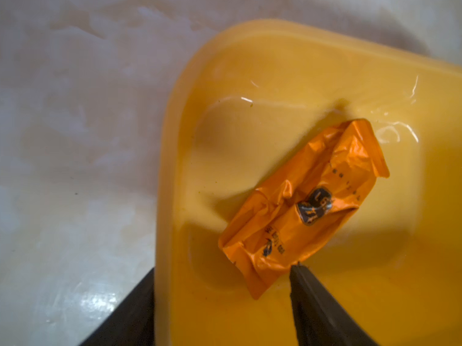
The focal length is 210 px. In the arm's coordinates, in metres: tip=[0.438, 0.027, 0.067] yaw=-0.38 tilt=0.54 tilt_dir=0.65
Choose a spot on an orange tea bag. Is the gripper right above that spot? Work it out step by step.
Orange tea bag: pixel (302, 202)
Where the gripper would land: (207, 239)
Error right in the image ≈ 0.060 m
Error up in the image ≈ 0.024 m
Image right, in the arm's axes = (cos(yaw), sin(yaw)) = (cos(-0.38), sin(-0.38)) = (0.929, -0.371)
Image up, in the arm's axes = (-sin(yaw), cos(yaw)) = (0.371, 0.929)
Move = error right × image right + error up × image up = 0.060 × (0.929, -0.371) + 0.024 × (0.371, 0.929) = (0.065, 0.000) m
Target = tip + move = (0.438, 0.027) + (0.065, 0.000) = (0.503, 0.027) m
Distance to move = √(0.065² + 0.000²) = 0.065 m
Lined up (within 0.02 m)? 0.065 ≥ 0.02, so no
